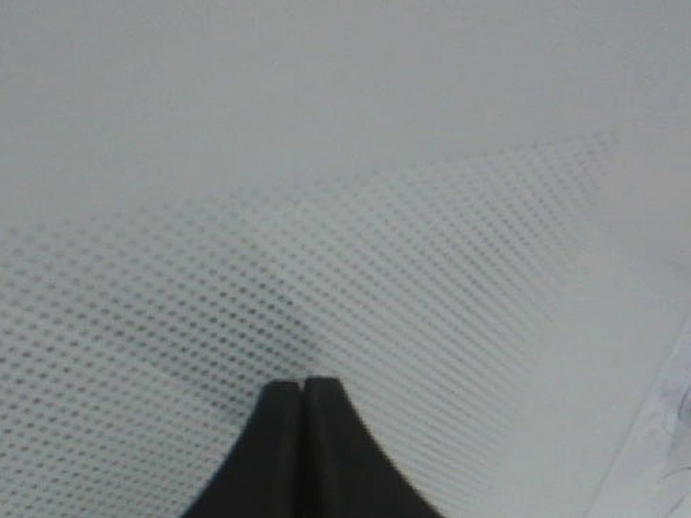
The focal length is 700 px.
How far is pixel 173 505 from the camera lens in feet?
0.416

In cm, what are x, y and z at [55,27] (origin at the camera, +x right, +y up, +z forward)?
(-3.5, 2.8, 8.2)

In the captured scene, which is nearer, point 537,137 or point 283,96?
point 283,96

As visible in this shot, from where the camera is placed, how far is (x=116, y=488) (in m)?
0.118

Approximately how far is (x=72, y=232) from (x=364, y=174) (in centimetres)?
4.7

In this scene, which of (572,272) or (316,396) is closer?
(316,396)

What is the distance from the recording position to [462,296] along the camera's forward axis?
144 millimetres

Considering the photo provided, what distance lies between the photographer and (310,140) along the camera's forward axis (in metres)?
0.107

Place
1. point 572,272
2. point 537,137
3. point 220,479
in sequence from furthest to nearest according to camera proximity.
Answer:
point 572,272
point 537,137
point 220,479

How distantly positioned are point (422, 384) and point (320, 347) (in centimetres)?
3.2

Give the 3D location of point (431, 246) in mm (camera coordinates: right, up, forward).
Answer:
(16, 2, 132)

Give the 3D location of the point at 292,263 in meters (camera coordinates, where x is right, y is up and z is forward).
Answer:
(-0.009, -0.001, 0.116)

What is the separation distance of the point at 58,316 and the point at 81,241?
1.2 centimetres

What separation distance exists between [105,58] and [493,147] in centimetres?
7.1

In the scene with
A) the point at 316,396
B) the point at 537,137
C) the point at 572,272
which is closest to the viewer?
the point at 316,396

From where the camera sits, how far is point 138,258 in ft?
0.332

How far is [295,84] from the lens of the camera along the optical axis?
0.102m

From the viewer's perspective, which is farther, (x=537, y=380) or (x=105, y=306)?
(x=537, y=380)

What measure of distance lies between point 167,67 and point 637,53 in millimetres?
92

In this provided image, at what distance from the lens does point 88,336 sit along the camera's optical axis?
0.336ft

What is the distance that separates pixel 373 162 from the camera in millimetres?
116

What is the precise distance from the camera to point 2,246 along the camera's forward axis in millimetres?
90
